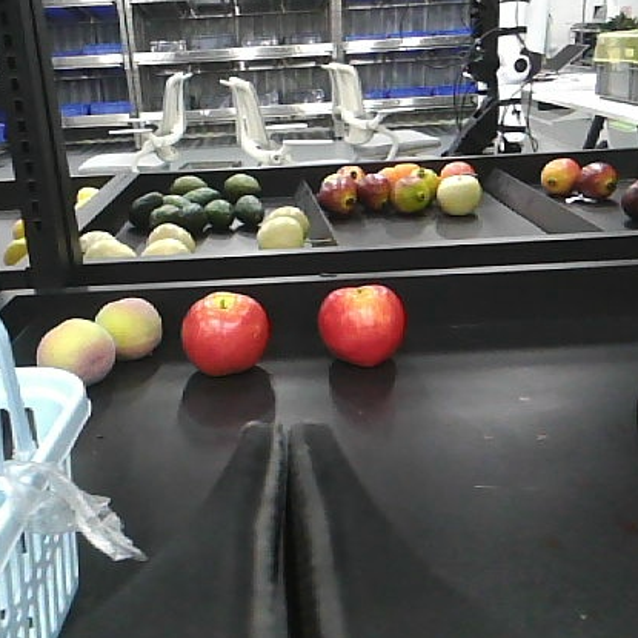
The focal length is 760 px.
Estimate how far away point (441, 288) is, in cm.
94.4
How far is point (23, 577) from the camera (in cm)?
41.2
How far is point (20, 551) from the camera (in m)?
0.404
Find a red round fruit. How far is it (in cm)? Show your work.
Pixel: (360, 320)
Endpoints: (319, 325), (405, 325)
Apparent size = 405 − 319 = 86 px
Real size ≈ 9.5 cm
Distance = focal length × real size / apparent size = 760 × 9.5 / 86 = 84.0 cm
